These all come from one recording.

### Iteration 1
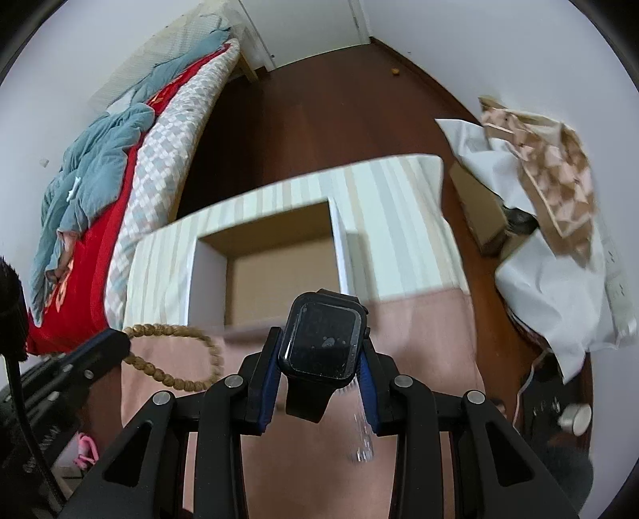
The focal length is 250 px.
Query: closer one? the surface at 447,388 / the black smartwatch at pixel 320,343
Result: The black smartwatch at pixel 320,343.

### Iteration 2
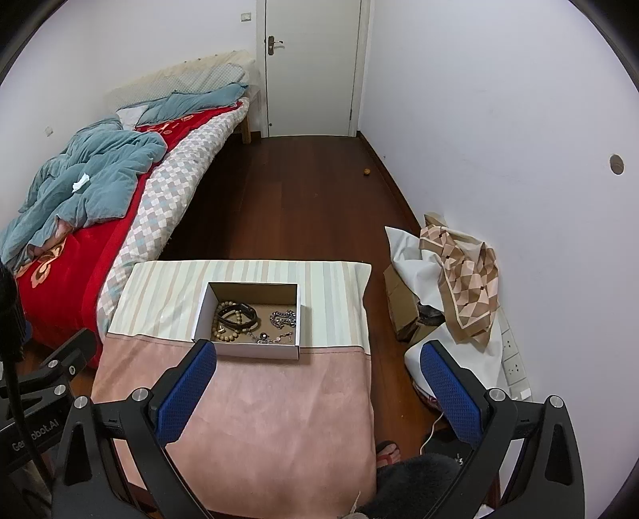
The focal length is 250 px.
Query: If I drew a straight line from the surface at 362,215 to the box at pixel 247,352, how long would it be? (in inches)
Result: About 46.3 inches.
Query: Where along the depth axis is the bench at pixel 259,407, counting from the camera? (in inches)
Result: About 14.4 inches.
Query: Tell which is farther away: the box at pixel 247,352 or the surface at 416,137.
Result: The surface at 416,137.
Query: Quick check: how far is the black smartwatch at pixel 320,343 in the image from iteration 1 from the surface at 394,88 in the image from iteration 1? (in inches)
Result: About 59.4 inches.
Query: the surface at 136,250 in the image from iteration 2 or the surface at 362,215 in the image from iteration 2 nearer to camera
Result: The surface at 136,250 in the image from iteration 2.
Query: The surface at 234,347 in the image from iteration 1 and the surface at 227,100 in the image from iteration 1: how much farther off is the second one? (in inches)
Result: About 50.7 inches.
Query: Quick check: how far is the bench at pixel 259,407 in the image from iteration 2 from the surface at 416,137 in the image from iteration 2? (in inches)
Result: About 54.3 inches.
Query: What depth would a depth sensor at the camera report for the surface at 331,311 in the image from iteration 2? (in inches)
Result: About 19.4 inches.
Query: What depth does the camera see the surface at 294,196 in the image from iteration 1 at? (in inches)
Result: About 13.8 inches.
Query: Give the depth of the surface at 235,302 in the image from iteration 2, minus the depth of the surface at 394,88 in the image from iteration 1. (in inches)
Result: -22.7 inches.
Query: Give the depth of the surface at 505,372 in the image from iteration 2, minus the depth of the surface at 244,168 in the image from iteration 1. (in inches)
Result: -20.2 inches.
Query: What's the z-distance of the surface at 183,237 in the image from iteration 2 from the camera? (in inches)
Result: About 48.8 inches.
